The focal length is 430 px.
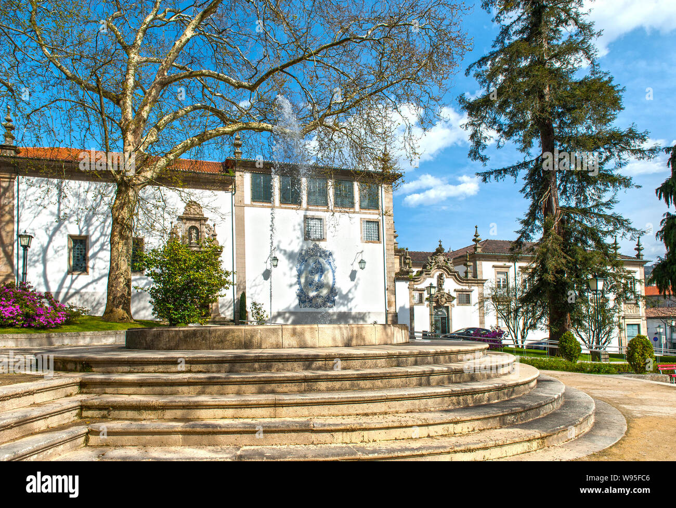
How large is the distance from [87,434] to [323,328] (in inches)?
137

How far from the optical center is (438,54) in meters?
12.2

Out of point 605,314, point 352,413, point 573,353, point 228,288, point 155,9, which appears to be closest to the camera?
point 352,413

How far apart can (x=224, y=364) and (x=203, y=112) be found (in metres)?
12.5

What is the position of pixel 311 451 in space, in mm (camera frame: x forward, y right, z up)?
(4141, -254, -1907)

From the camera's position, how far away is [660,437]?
5656mm

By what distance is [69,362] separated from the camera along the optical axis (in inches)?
225

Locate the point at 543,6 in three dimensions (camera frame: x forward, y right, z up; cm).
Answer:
(1942, 935, 1124)

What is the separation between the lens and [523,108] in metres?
18.2

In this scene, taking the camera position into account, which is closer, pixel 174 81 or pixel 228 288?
pixel 174 81

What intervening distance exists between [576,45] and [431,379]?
19.6 m

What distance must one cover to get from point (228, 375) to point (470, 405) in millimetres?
3062

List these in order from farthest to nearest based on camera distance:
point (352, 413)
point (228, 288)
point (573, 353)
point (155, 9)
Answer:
point (228, 288)
point (573, 353)
point (155, 9)
point (352, 413)

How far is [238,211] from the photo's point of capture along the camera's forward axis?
2495 cm

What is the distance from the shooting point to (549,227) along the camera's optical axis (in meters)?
18.6

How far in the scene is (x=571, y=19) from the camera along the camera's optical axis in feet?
64.5

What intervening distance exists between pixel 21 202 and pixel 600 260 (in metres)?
26.5

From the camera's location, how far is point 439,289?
113 feet

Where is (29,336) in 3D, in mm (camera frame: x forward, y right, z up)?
(11422, -8250, -2203)

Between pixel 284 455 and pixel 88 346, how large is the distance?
334 inches

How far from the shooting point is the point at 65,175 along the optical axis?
2114 cm

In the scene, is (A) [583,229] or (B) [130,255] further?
(A) [583,229]
